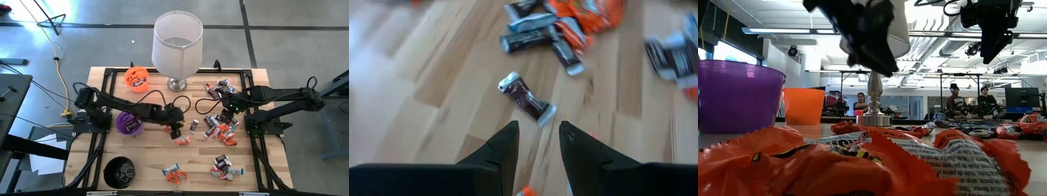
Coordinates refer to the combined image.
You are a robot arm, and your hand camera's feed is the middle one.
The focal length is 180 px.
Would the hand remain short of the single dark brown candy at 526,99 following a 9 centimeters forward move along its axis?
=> Yes
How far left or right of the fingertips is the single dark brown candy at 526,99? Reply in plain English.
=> That's 0.8 centimeters left.
